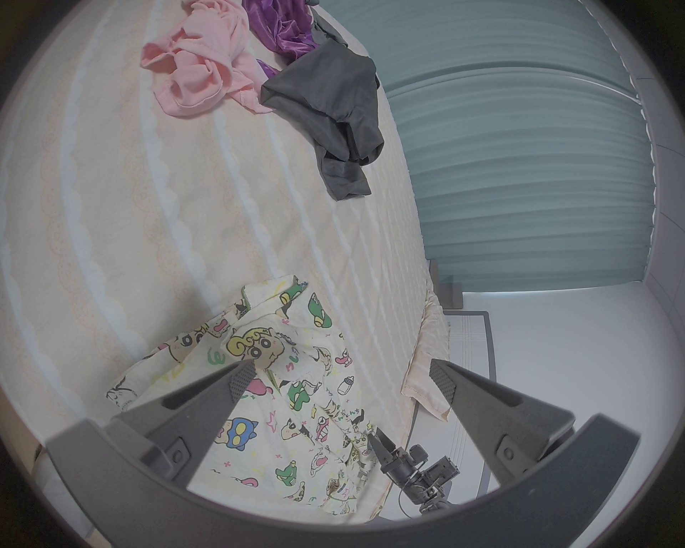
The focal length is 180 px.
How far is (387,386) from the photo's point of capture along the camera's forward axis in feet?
1.657

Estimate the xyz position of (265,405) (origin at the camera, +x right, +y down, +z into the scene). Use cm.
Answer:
(-8.0, 13.9, 16.2)

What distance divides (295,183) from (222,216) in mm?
119

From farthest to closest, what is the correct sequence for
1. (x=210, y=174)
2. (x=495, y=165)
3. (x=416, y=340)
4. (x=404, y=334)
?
1. (x=495, y=165)
2. (x=416, y=340)
3. (x=404, y=334)
4. (x=210, y=174)

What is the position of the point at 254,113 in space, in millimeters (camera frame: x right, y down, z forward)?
(-111, -206, 177)

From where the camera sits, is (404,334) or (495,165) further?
(495,165)

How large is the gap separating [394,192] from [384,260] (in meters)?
0.327

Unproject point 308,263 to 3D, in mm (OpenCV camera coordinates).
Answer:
(-46, -15, 252)

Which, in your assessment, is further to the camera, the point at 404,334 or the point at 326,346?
the point at 404,334

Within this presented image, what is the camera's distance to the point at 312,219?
0.262 meters

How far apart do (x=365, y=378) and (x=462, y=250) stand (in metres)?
1.466

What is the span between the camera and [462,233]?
1.314 meters

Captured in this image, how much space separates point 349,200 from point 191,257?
299mm

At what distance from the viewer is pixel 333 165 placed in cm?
30.1

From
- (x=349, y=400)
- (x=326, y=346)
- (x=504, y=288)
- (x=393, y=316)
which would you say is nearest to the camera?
(x=326, y=346)

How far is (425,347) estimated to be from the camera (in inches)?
30.87

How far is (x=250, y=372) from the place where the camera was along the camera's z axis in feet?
0.297

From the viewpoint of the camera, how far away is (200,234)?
0.137m

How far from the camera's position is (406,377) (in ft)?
2.230

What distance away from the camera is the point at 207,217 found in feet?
0.466

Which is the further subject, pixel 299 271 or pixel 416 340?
pixel 416 340

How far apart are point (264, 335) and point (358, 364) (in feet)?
0.865

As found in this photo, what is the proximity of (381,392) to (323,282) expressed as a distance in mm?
396
